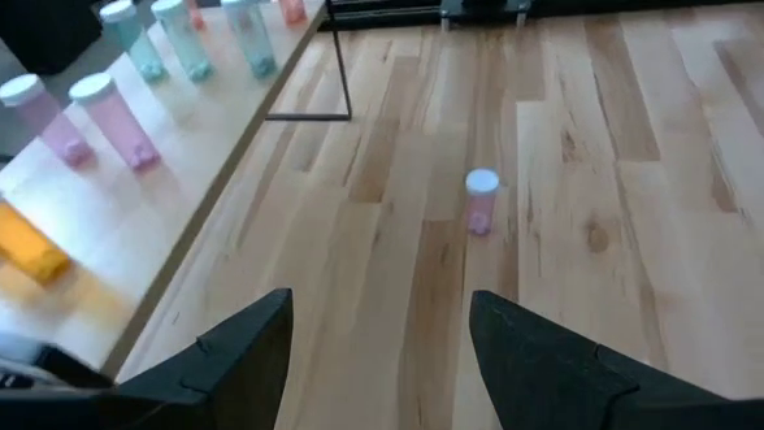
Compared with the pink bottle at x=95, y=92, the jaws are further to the right in the image.
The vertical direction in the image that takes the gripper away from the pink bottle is down.
